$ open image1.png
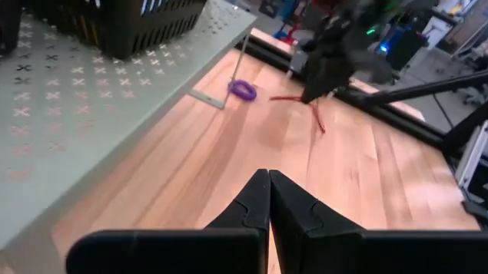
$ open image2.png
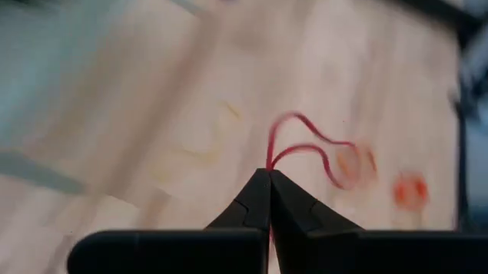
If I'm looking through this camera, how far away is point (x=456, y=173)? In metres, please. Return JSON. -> {"answer_m": 0.394}
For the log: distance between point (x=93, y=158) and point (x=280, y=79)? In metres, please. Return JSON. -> {"answer_m": 0.272}
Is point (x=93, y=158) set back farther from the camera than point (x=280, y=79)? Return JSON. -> {"answer": false}
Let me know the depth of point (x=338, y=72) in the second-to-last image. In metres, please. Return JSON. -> {"answer_m": 0.364}
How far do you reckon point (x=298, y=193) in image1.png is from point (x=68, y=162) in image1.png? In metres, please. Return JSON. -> {"answer_m": 0.090}
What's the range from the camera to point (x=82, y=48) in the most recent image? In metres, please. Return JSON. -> {"answer_m": 0.331}
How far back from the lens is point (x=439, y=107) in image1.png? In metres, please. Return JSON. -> {"answer_m": 3.434}
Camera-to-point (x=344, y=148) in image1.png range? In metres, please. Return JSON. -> {"answer_m": 0.453}
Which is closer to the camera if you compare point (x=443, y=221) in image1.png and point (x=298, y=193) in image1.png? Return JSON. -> {"answer": "point (x=298, y=193) in image1.png"}
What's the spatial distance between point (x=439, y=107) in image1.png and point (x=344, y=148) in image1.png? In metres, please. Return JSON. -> {"answer_m": 3.958}
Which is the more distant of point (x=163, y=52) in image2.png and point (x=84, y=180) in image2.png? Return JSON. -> {"answer": "point (x=163, y=52) in image2.png"}
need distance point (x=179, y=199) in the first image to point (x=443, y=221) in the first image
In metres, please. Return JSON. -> {"answer_m": 0.429}
